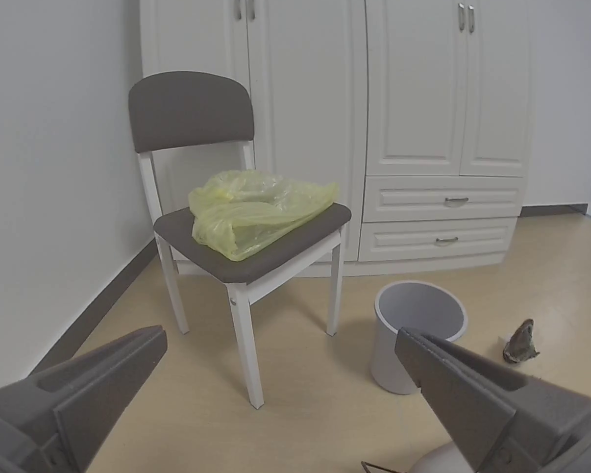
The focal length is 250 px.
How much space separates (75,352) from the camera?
647mm

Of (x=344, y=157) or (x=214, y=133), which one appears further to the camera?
(x=344, y=157)

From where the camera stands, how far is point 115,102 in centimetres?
81.7

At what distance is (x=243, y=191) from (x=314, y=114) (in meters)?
0.40

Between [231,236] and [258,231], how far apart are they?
0.07 metres

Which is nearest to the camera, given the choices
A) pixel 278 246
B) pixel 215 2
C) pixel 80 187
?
pixel 278 246

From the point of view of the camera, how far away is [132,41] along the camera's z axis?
2.700 feet

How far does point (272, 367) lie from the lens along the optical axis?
707 millimetres

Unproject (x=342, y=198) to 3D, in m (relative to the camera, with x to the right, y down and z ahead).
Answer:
(0.177, -0.139, 0.936)

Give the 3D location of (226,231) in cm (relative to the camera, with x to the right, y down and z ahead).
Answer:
(-10.1, -0.6, 36.6)

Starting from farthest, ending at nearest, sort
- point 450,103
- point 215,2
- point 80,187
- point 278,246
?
point 450,103 > point 80,187 > point 215,2 > point 278,246

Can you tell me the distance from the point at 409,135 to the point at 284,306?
2.547 feet

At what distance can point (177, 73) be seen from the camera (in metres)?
0.54

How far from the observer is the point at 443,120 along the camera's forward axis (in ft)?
2.63

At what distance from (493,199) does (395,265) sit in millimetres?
526

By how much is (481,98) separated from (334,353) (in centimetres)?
105.1

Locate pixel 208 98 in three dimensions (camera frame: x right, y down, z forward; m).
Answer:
(-0.242, -0.382, 0.617)

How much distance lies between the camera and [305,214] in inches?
20.54

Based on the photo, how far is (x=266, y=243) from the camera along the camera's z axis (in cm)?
42.5

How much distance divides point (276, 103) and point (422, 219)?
2.363ft

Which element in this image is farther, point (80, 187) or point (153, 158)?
point (153, 158)

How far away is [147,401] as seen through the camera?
566 millimetres

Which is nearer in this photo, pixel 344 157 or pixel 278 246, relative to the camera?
pixel 278 246
